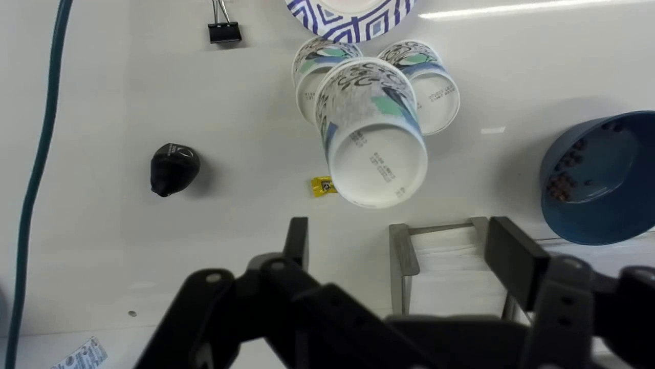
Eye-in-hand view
What's the camera depth reading for point 256,200, in inches? A rough figure will do. Write numbers in words. twenty-one inches
Looking at this photo, what's the depth of point 141,351, in inches? A rough figure will do. Write numbers in words. twenty-four inches
What's the depth of point 42,290 in this frame, in inches? A rough figure will do. Write numbers in words. twenty-four inches
Depth of point 415,165 from the viewer, in inches? A rough figure will do. Write numbers in words. ten inches
how far is it point 256,200 to point 359,54
[inches] A rough figure will do. Write numbers in words. nine inches
Measure point 42,290 to point 141,351, straight line. [inches] A rough figure will do. Write numbers in words. seven inches
Let me know the depth of point 359,54. [inches] A rough figure will do. Write numbers in words. seventeen inches
